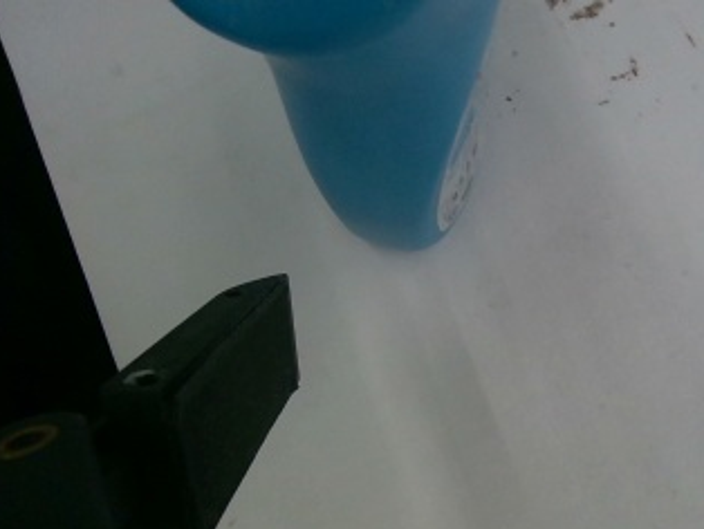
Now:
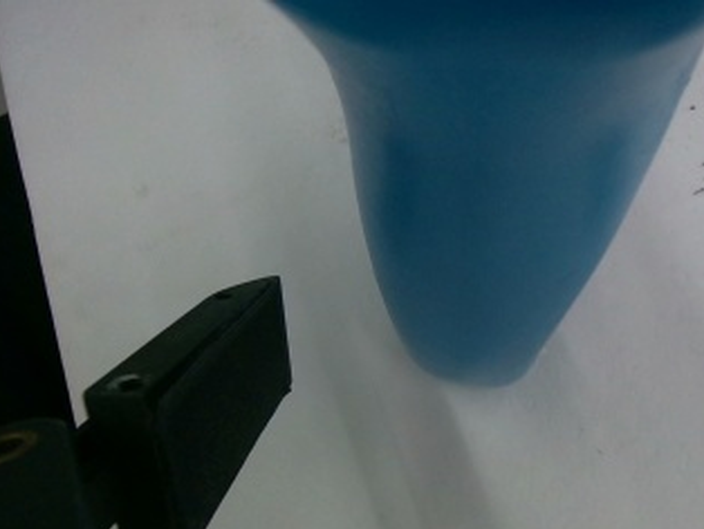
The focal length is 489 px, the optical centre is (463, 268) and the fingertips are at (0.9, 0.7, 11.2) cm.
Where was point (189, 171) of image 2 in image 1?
[158, 55]
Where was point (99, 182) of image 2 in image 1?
[78, 61]
